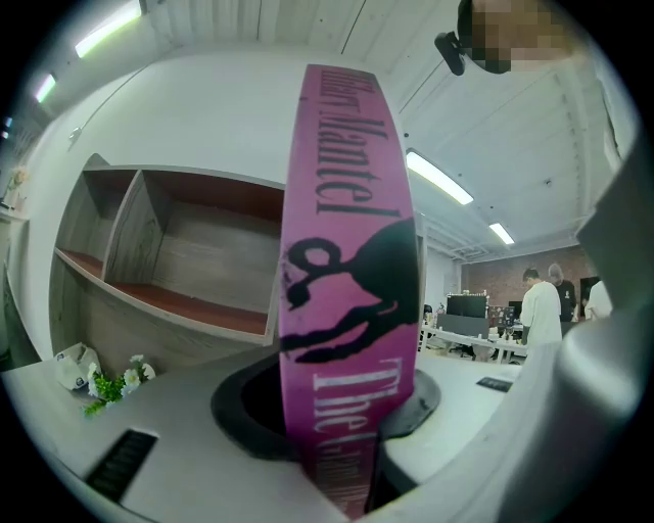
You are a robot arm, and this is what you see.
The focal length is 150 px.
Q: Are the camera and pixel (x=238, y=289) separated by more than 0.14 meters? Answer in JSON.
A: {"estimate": true}
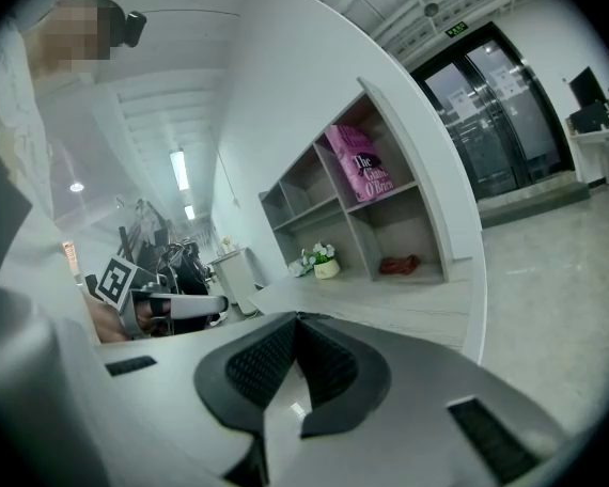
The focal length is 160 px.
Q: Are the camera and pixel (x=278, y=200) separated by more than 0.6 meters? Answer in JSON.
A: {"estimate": true}
